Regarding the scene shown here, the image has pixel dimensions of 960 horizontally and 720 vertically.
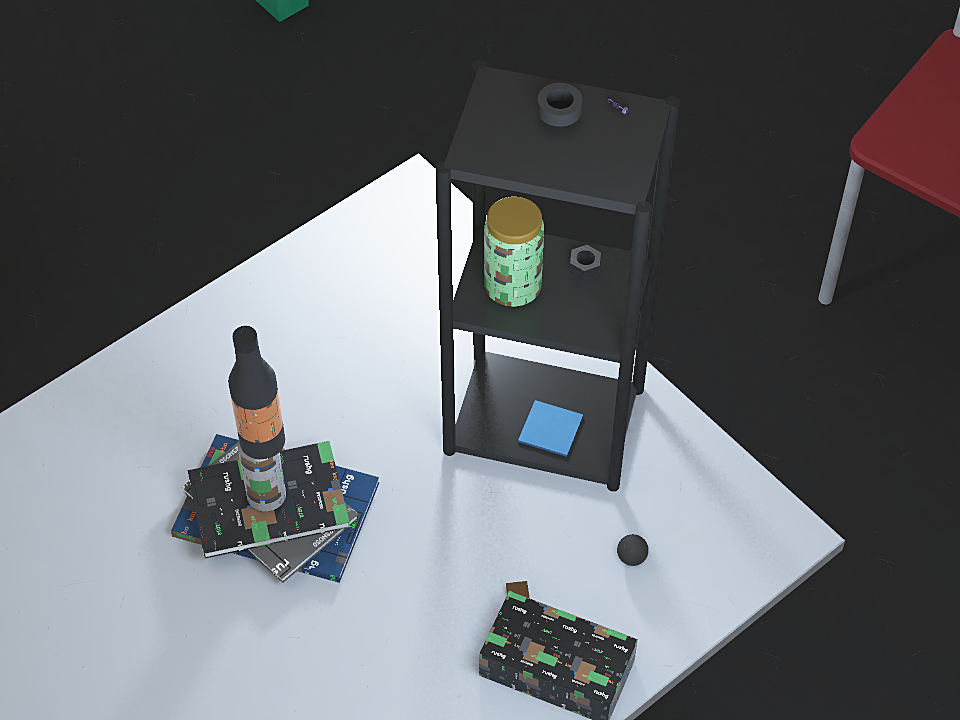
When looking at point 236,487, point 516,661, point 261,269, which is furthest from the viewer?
point 261,269

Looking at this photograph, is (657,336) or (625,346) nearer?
(625,346)

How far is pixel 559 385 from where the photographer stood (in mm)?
2708

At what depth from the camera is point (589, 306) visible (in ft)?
7.952

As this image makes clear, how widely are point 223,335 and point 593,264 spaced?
0.634 metres

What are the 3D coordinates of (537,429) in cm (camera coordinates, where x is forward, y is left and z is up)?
(265.7, -8.1, -9.8)

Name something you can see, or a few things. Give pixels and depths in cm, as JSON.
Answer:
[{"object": "book", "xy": [287, 522], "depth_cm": 254.7}, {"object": "can", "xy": [263, 481], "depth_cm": 249.0}]

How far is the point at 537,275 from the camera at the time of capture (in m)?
2.390

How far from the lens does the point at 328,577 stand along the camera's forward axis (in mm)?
2535

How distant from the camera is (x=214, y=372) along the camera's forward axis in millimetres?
2741

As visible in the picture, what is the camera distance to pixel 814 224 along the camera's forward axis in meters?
3.989

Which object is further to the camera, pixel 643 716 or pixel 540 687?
pixel 643 716

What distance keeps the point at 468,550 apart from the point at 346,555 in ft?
0.547

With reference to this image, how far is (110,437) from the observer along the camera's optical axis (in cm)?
267.5

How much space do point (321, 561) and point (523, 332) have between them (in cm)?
43.3

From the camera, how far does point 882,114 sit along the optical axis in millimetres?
3549

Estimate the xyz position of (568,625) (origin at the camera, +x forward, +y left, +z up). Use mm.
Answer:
(2430, -114, -343)

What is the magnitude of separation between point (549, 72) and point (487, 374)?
1677 millimetres
